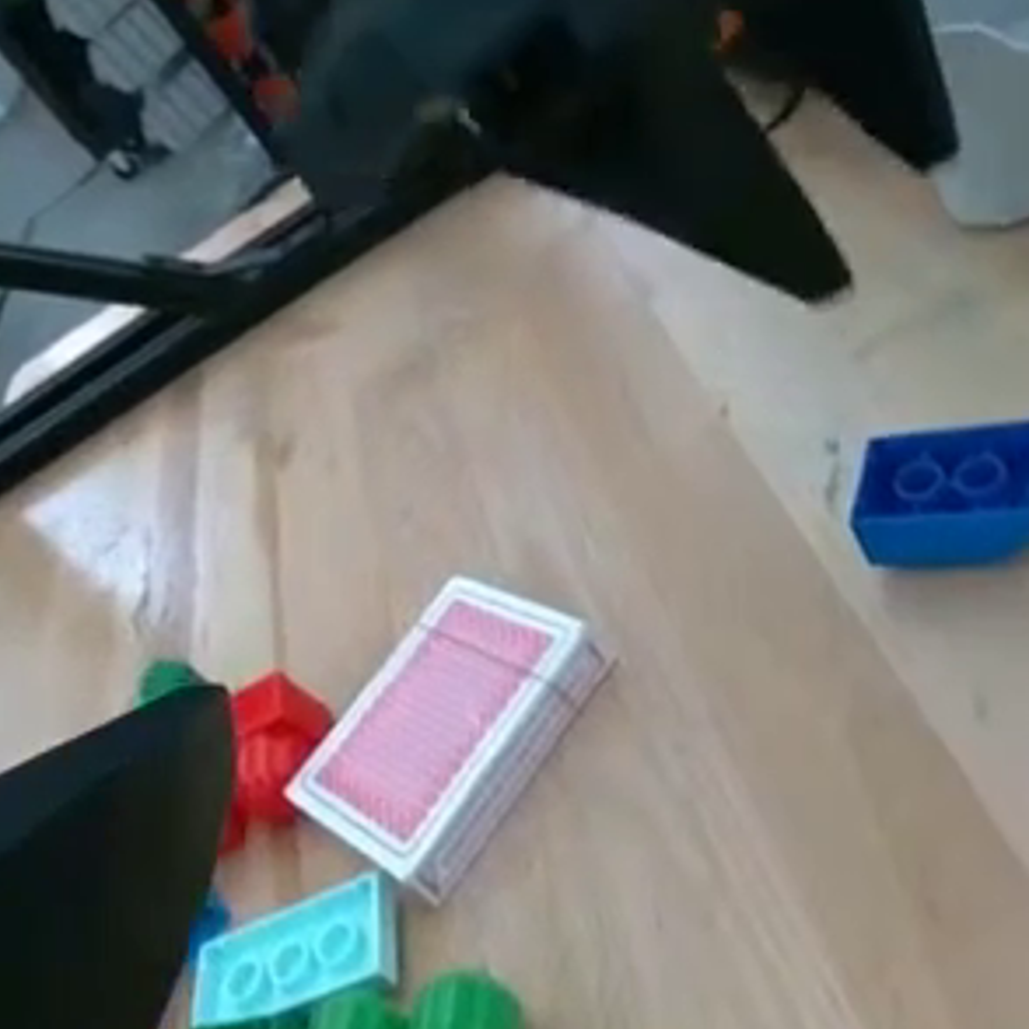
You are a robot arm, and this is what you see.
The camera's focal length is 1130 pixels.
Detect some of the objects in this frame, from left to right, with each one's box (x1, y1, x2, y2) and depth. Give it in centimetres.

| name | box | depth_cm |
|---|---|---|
| blue toy block | [192, 872, 399, 1029] | 31.7 |
| red toy block | [231, 672, 332, 749] | 36.6 |

